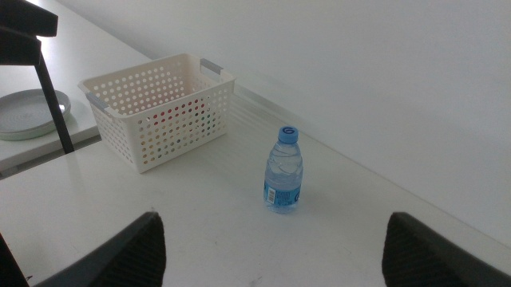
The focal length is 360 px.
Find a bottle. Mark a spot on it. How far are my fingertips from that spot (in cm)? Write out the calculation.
Where the fingertips would meet: pixel (272, 242), depth ≈ 11.9 cm
Bottle: pixel (284, 164), depth ≈ 57.8 cm
Ahead = object depth - fingertip depth = 57.8 - 11.9 = 45.9 cm
Right of the fingertips ≈ 4.8 cm
Down from the fingertips ≈ -0.1 cm
Straight-line distance = √(ahead² + right² + down²) = √(45.9² + 4.8² + (-0.1)²) = 46.2 cm
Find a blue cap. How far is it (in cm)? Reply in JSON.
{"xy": [288, 131], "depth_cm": 56.3}
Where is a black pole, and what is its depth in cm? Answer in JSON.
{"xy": [46, 86], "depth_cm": 64.7}
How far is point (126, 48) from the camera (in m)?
1.198
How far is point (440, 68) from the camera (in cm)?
57.1
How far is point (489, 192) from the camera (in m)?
0.594
